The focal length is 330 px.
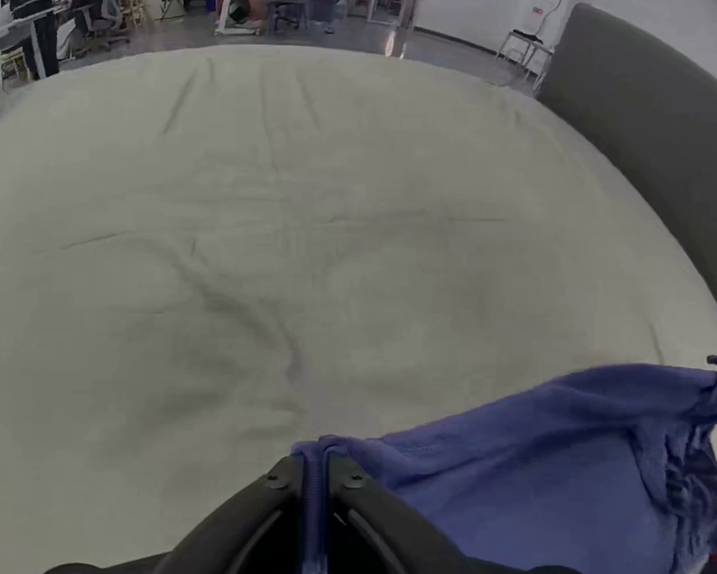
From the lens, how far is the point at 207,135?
1.346ft

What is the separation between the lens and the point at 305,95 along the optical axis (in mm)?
560

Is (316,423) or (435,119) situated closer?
(316,423)

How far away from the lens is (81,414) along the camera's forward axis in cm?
16.7

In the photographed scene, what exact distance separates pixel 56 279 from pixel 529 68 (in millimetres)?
8036

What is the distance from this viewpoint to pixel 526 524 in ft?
0.505

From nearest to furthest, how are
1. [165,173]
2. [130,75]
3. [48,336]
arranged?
[48,336], [165,173], [130,75]

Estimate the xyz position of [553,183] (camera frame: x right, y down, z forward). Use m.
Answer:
(0.392, -0.209, 0.575)

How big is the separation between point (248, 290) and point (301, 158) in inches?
8.81

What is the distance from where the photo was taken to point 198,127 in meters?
0.424

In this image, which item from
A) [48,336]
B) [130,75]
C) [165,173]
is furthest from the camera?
[130,75]

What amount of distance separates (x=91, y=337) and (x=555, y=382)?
1.383 feet

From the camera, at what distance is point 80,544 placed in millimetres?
113

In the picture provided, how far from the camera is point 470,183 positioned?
0.468 metres

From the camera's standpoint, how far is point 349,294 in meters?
0.289

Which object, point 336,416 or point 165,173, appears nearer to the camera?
point 336,416

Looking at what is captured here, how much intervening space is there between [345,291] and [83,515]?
274 mm

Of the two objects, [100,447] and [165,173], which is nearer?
[100,447]

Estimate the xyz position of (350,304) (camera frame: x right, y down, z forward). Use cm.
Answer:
(-0.7, 1.5, 28.2)

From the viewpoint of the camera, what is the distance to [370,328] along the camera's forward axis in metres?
0.272

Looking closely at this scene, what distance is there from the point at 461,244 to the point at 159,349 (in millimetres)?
324

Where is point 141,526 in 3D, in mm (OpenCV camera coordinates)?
(-132, 151, 138)

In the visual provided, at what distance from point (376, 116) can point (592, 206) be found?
1.561ft
